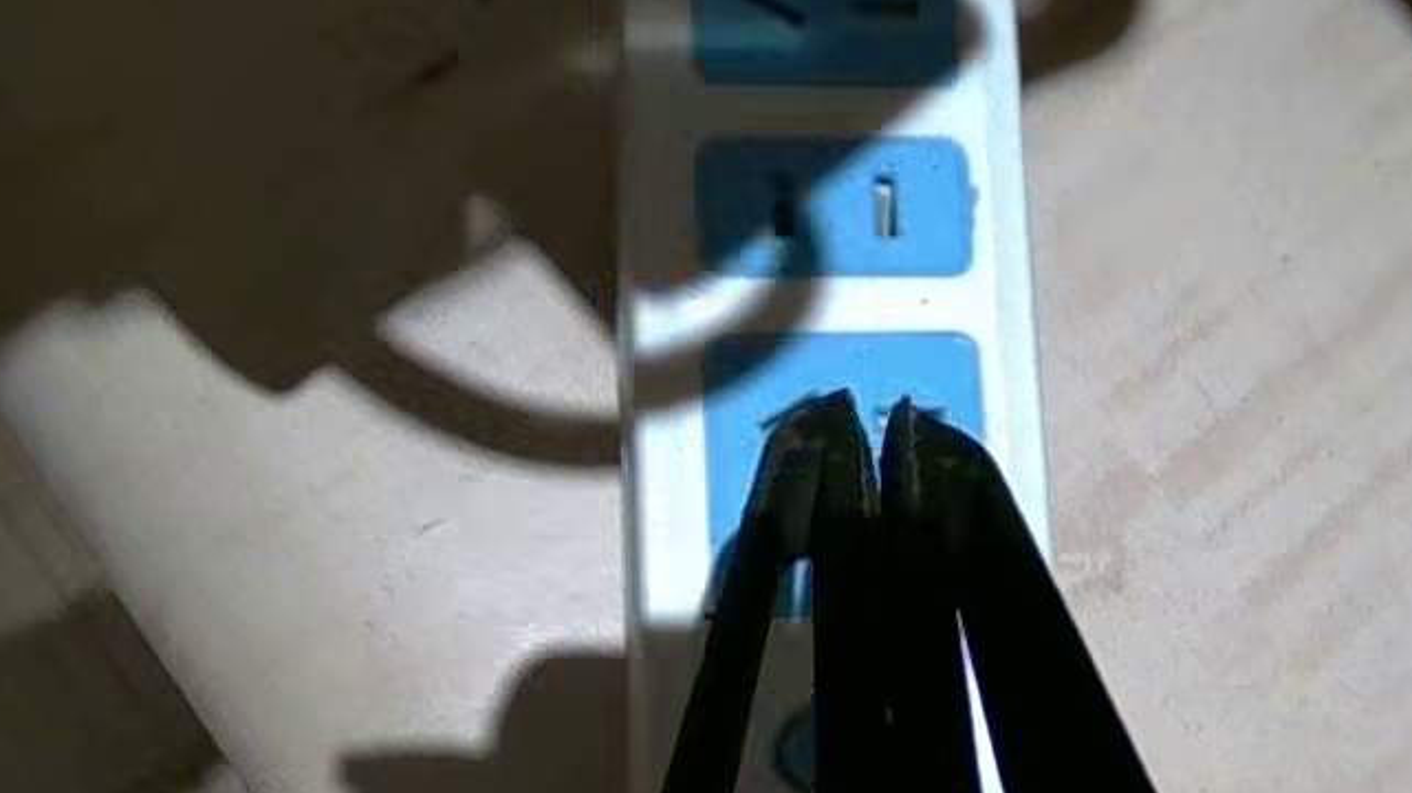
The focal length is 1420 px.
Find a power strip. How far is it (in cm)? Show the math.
Pixel: (822, 78)
Opposite edges: (623, 287), (1030, 276)
Apparent size = sqrt((1030 - 623)^2 + (287 - 276)^2) = 407 px
Physical size: about 5.0 cm
Distance = focal length * physical size / apparent size = 1420 * 5.0 / 407 = 17.4 cm
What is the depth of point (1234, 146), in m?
0.23
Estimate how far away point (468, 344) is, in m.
0.21
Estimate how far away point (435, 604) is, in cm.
20.1
